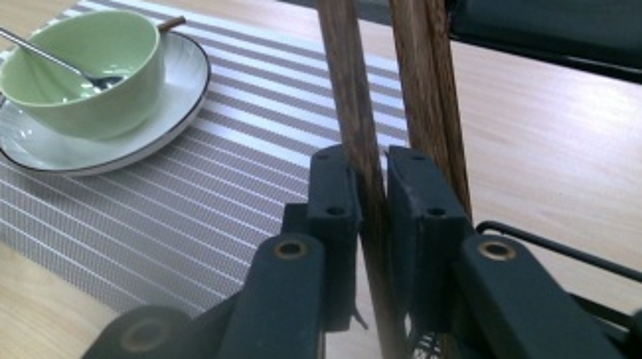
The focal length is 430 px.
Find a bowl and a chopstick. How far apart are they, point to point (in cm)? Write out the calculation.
Bowl: pixel (107, 42), depth ≈ 38.1 cm
Chopstick: pixel (176, 20), depth ≈ 41.8 cm
Difference in the image plane ≈ 5.8 cm
Depth difference = 41.8 - 38.1 = 3.7 cm
Straight-line distance = √(difference in the image plane² + depth difference²) = √(5.8² + 3.7²) = 6.9 cm
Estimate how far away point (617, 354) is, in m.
0.049
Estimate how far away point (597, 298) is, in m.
0.255
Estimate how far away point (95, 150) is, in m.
0.352
